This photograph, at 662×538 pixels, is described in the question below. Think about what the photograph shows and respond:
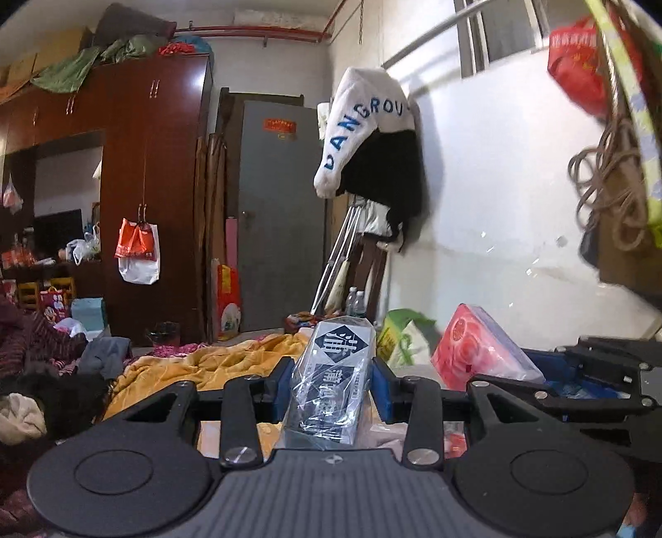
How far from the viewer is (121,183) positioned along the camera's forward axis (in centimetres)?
176.2

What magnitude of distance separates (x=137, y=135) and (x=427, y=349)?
7.567ft

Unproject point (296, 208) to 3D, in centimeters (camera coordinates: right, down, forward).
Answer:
(-29.4, -72.9, 255.8)

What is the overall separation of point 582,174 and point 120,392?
1.414 meters

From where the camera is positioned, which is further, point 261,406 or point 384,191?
point 384,191

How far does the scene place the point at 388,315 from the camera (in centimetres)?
122.8

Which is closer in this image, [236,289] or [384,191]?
[384,191]

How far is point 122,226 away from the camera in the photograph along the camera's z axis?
181.5 cm

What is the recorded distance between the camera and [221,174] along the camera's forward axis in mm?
2353

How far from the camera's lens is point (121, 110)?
1.596 metres

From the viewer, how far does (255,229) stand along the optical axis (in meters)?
2.478

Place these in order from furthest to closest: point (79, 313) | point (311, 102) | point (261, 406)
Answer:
point (311, 102)
point (79, 313)
point (261, 406)

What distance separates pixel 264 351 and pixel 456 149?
1.069 metres

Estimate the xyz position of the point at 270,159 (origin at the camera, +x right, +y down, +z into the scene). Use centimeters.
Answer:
(-49.7, -112.0, 237.1)

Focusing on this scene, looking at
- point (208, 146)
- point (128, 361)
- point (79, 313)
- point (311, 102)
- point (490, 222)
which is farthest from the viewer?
point (311, 102)

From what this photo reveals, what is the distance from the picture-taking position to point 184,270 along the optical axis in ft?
6.845

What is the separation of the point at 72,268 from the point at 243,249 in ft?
4.874

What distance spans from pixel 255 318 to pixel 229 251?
62.5 centimetres

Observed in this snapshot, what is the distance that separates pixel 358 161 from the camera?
1.130 meters

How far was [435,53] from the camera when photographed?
1001mm

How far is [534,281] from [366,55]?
6.063 feet

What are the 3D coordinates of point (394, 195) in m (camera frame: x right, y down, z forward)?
(0.265, -0.406, 1.206)

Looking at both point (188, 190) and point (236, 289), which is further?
point (236, 289)
